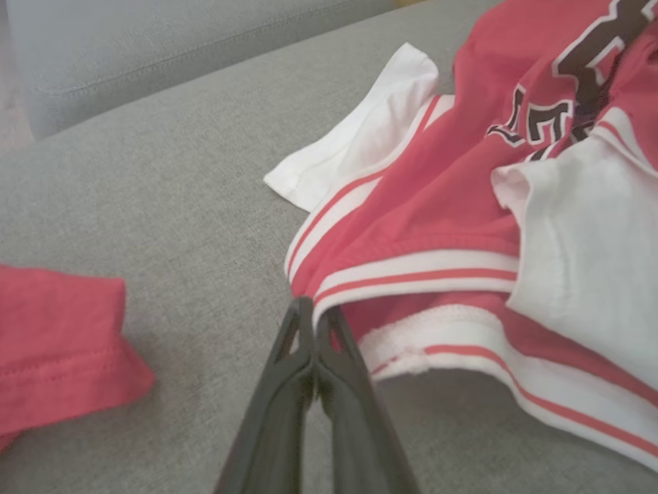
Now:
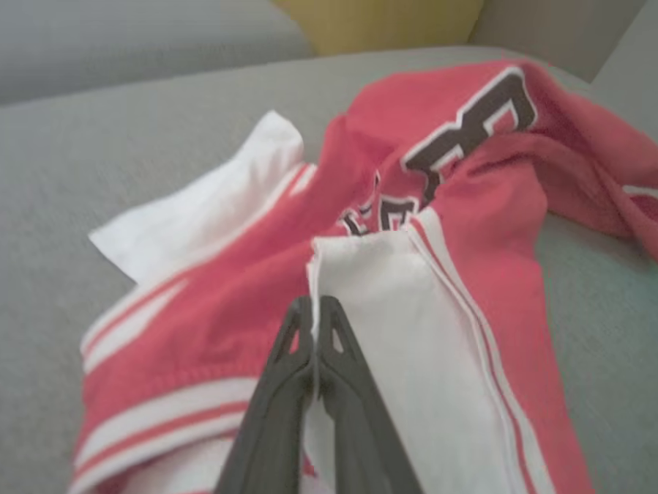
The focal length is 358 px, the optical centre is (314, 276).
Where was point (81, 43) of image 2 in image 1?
[189, 35]
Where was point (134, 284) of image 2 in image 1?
[306, 213]
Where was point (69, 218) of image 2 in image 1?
[236, 170]
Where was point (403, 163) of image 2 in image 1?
[555, 67]
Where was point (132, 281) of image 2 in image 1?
[304, 211]
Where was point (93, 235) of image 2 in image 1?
[265, 178]
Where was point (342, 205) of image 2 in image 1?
[485, 124]
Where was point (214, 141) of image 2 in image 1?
[339, 92]
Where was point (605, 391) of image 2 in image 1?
out of view
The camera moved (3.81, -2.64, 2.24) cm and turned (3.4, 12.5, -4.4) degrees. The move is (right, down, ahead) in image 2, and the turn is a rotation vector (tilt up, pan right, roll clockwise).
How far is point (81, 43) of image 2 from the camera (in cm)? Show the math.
Match in image 1: (189, 35)
Lens distortion: too large to triangulate
Estimated depth: about 39.4 cm
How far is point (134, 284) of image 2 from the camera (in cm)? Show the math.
Match in image 1: (306, 213)
Lens distortion: small
Corrected for the turn = (306, 213) rotated by (-3.4, -12.5, 4.4) degrees = (231, 230)
Parallax in x = 231 - 134 = 97 px
Pixels from centre = 231 - 314 = -83 px
Depth = (focal length * move right - pixels from centre * move ahead) / parallax = (358 * 3.81 - (-83) * 2.24) / 97 = (1363.98 - (-185.92)) / 97 = 1549.9 / 97 = 16.0 cm
